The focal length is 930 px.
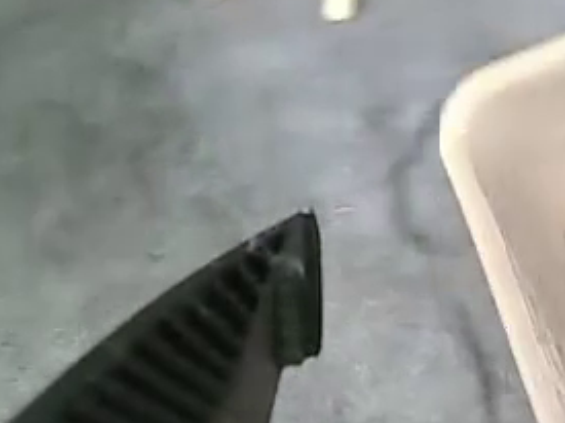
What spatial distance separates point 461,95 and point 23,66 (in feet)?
0.368

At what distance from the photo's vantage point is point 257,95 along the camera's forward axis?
0.241 metres

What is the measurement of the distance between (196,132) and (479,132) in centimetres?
7.4

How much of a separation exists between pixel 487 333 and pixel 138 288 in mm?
98

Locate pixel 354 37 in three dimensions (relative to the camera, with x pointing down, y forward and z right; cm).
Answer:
(-4.4, 23.6, 1.8)

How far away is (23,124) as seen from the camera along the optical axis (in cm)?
24.3

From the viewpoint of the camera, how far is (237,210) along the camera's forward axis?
252mm

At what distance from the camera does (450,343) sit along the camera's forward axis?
0.267 meters

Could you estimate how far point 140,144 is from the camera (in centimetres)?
24.6

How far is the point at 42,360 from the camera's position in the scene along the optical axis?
266 mm

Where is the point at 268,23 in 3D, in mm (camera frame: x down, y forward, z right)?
(-48, 234, -4)

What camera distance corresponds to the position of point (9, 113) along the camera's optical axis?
0.242 metres

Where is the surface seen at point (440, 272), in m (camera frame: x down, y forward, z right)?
(0.017, 0.260, 0.044)

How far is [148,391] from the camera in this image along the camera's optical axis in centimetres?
10.0

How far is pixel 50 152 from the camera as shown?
24.6cm

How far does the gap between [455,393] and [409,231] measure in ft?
0.168

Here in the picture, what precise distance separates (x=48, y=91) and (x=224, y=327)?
0.146 meters

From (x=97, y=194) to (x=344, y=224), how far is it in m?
0.065
